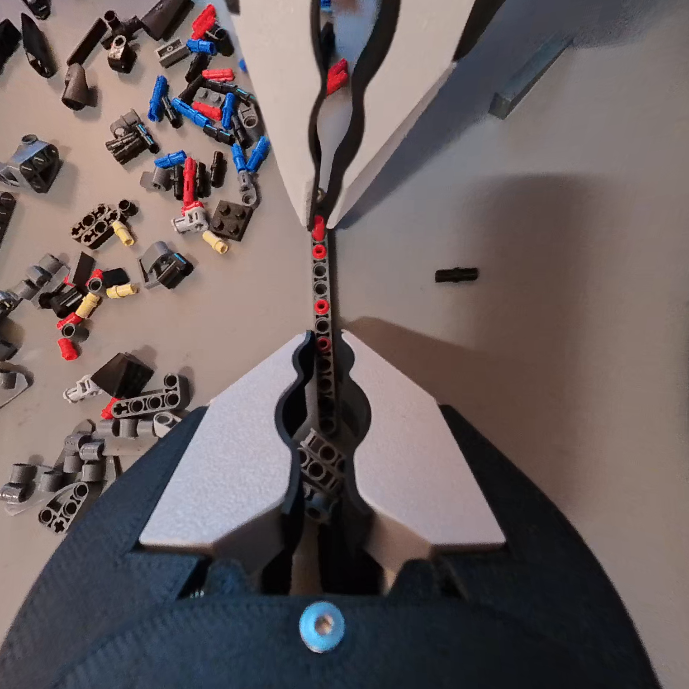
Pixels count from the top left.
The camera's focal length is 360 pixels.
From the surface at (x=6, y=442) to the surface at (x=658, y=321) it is 28 cm.
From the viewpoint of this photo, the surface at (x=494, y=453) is 8 cm away.
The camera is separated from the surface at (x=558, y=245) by 16 cm.
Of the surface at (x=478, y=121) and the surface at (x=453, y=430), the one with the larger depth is the surface at (x=478, y=121).
